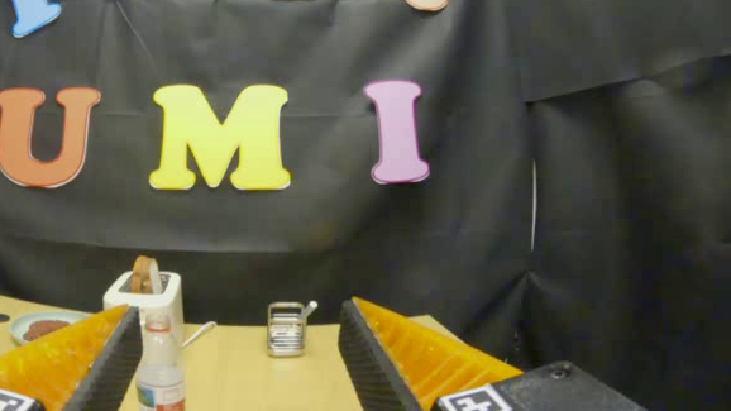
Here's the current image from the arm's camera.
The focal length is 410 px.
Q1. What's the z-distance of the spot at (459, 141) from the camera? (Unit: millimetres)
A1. The spot at (459, 141) appears at a camera distance of 1094 mm.

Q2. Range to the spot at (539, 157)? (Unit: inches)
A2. In this image, the depth of the spot at (539, 157) is roughly 44.2 in.

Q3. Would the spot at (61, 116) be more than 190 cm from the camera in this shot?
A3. Nope.

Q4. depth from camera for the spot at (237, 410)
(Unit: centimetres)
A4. The spot at (237, 410) lies at roughly 53.5 cm from the camera.

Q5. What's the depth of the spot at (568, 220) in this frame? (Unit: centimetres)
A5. In this image, the depth of the spot at (568, 220) is roughly 103.2 cm.

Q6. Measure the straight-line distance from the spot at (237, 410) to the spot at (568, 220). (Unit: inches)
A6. Going straight from the spot at (237, 410) to the spot at (568, 220) covers 36.3 in.

